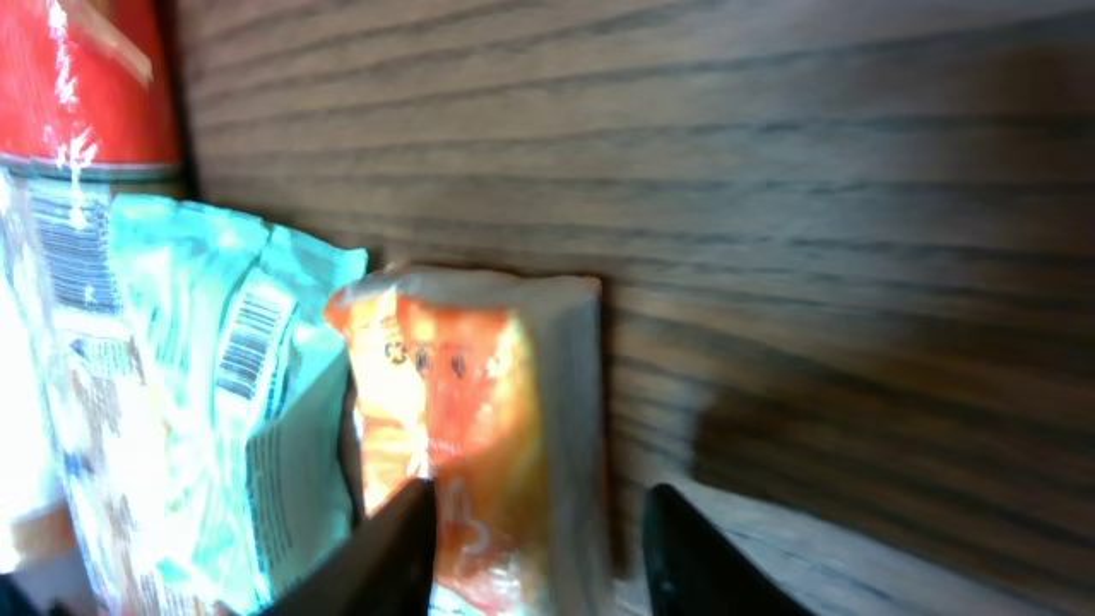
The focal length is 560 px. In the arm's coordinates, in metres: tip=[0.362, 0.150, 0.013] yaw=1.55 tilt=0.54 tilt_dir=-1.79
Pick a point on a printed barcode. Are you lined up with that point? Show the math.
Printed barcode: at (260, 315)
Going straight down, the gripper lands at: (541, 509)
Offset right in the image ≈ -0.077 m
Offset up in the image ≈ 0.020 m
Image right, in the arm's axes = (cos(yaw), sin(yaw)) = (cos(1.55), sin(1.55)) = (0.021, 1.000)
Image up, in the arm's axes = (-sin(yaw), cos(yaw)) = (-1.000, 0.021)
Move = offset right * image right + offset up * image up = -0.077 * (0.021, 1.000) + 0.020 * (-1.000, 0.021) = (-0.022, -0.077) m
Target = tip + move = (0.362, 0.150) + (-0.022, -0.077) = (0.340, 0.073) m
Length of the move = sqrt((-0.022)^2 + (-0.077)^2) = 0.080 m
Lined up (within 0.02 m)? 0.080 >= 0.02, so no
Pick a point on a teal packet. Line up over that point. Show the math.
Teal packet: at (230, 279)
Going straight down, the gripper lands at: (541, 509)
Offset right in the image ≈ -0.090 m
Offset up in the image ≈ 0.026 m
Image right, in the arm's axes = (cos(yaw), sin(yaw)) = (cos(1.55), sin(1.55)) = (0.021, 1.000)
Image up, in the arm's axes = (-sin(yaw), cos(yaw)) = (-1.000, 0.021)
Move = offset right * image right + offset up * image up = -0.090 * (0.021, 1.000) + 0.026 * (-1.000, 0.021) = (-0.028, -0.089) m
Target = tip + move = (0.362, 0.150) + (-0.028, -0.089) = (0.334, 0.061) m
Length of the move = sqrt((-0.028)^2 + (-0.089)^2) = 0.093 m
Lined up already (within 0.02 m)? 0.093 >= 0.02, so no
